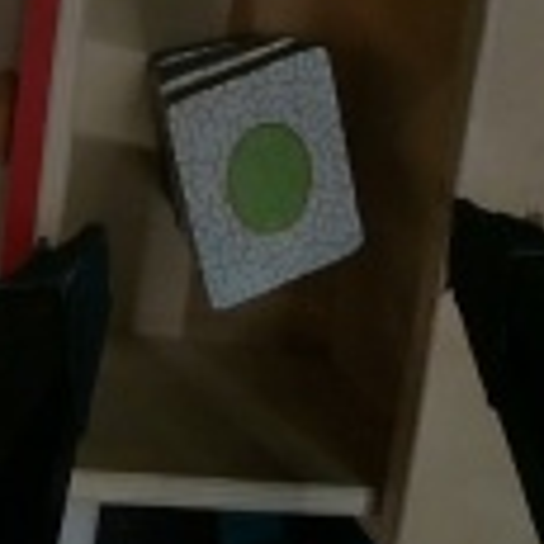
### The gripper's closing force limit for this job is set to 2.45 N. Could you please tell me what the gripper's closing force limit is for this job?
The gripper's closing force limit is 2.45 N.

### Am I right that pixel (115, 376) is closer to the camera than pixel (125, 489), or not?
no

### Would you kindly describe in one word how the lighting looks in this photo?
Dim

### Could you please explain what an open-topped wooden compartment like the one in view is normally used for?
It is normally used for holding and storing things.

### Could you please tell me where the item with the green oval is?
Inside the open wooden compartment

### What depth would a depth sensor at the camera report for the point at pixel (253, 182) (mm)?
185

